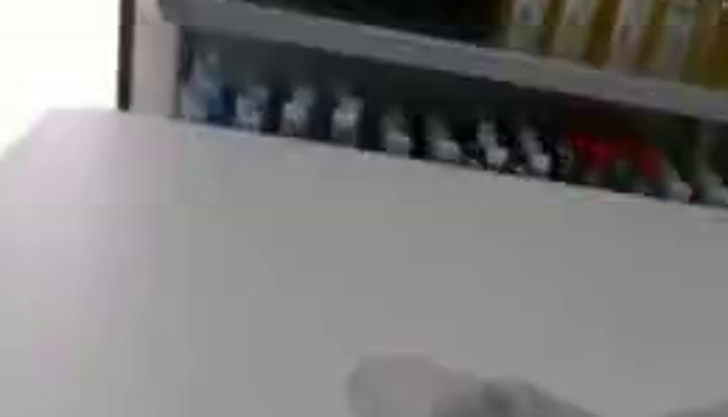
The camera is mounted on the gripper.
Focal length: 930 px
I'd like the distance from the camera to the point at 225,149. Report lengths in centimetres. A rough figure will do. 53 centimetres
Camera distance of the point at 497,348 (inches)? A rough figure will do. 14 inches
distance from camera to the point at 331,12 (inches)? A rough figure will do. 50 inches
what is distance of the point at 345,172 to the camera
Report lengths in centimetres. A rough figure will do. 53 centimetres
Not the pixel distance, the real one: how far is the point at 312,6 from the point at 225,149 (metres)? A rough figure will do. 0.77 metres
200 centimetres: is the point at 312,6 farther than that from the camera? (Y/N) N
